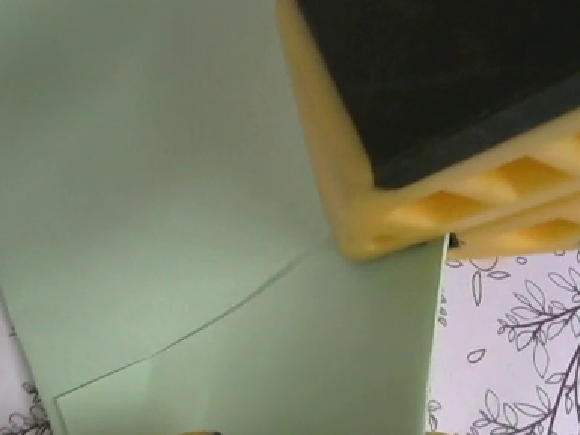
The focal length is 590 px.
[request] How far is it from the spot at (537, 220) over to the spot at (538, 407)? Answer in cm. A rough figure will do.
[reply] 8 cm.
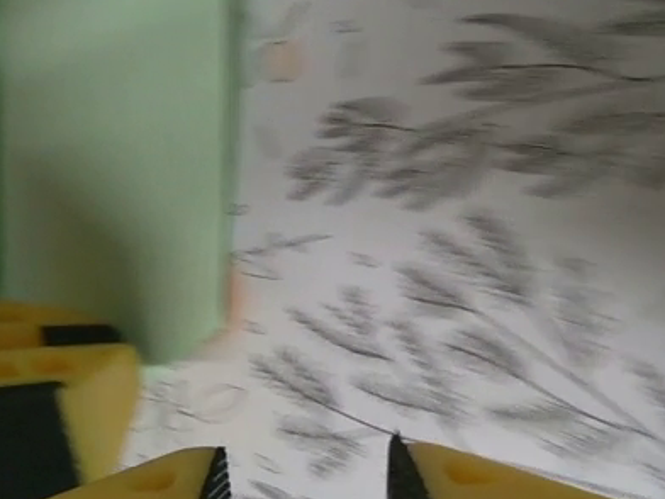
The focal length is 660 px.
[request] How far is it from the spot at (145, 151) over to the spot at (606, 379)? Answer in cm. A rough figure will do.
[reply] 12 cm.
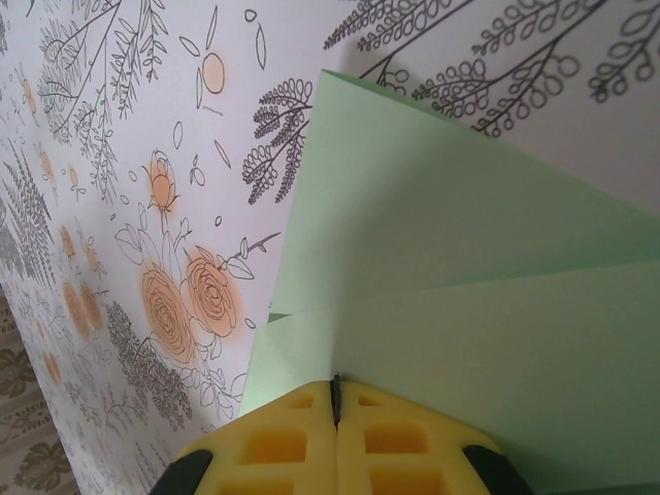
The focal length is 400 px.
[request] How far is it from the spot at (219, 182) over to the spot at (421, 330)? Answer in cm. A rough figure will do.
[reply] 6 cm.
